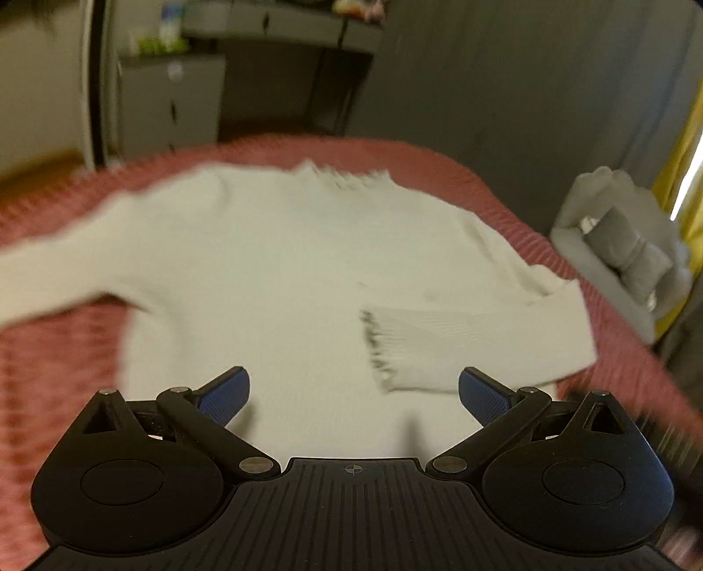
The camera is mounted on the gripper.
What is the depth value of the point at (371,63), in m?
1.316 meters from the camera.
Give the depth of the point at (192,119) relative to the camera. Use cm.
I'd estimate 99.0 centimeters.
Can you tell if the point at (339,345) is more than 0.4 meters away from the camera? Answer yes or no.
No.
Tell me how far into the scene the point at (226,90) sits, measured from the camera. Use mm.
It's about 1303 millimeters away.
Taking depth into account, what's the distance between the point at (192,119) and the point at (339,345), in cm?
Looks like 116.3 centimeters.
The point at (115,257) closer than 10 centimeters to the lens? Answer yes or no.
No.
